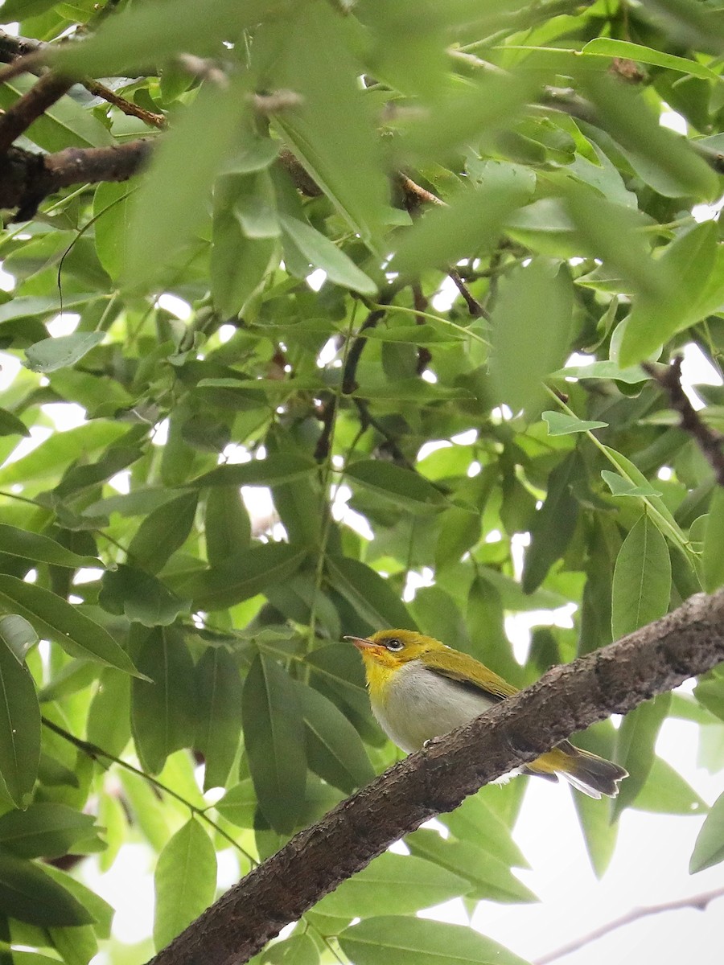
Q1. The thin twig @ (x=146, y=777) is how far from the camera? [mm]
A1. Close to 460 mm.

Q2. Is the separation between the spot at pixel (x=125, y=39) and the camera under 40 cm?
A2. Yes.

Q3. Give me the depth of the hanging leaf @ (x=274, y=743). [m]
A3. 0.452 m.

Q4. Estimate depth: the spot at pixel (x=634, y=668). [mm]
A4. Looks like 360 mm.

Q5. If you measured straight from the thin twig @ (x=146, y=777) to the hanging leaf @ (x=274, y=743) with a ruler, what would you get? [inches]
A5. Estimated: 1.7 in.

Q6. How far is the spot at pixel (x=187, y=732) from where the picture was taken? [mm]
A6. It's roughly 466 mm from the lens.

